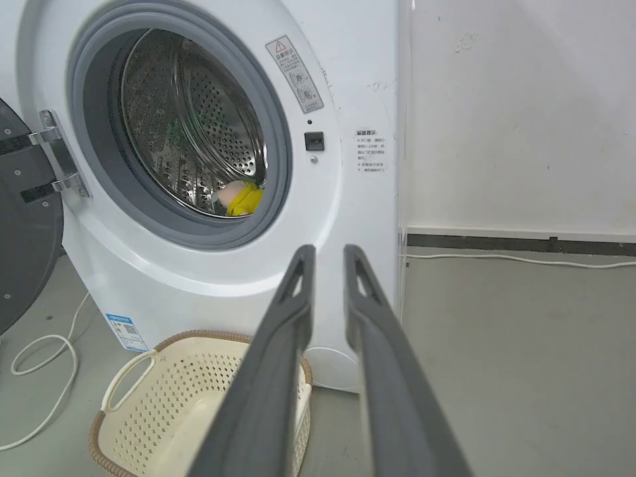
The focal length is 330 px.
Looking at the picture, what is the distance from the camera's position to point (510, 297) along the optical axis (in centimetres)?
78.4

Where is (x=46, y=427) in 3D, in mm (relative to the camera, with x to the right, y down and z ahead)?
(-541, 377, 629)

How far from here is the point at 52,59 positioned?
1.390 ft

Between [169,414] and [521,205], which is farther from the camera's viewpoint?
[521,205]

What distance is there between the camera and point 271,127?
38.2 centimetres

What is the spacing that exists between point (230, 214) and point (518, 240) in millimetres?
777

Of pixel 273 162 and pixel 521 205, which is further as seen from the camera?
pixel 521 205

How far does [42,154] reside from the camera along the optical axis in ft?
1.556

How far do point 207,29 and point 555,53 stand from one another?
737 millimetres

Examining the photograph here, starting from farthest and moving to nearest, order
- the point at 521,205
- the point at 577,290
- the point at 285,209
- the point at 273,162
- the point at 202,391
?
1. the point at 521,205
2. the point at 577,290
3. the point at 202,391
4. the point at 285,209
5. the point at 273,162

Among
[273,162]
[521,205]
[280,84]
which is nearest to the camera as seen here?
[280,84]

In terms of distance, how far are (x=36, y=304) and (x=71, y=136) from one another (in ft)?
2.612

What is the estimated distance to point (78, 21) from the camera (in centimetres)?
38.7

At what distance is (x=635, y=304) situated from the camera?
0.711m

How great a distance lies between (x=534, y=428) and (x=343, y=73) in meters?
0.623

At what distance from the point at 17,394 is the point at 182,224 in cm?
60.0

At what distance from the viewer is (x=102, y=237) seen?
564 millimetres

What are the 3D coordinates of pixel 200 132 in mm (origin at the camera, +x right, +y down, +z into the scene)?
(-291, -263, 800)

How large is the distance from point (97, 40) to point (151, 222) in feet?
0.855

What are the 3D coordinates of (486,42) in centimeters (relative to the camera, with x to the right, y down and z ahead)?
(37.7, -43.9, 70.9)

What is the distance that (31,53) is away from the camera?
424 millimetres

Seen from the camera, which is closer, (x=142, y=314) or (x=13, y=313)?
(x=13, y=313)

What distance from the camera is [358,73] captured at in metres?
0.314
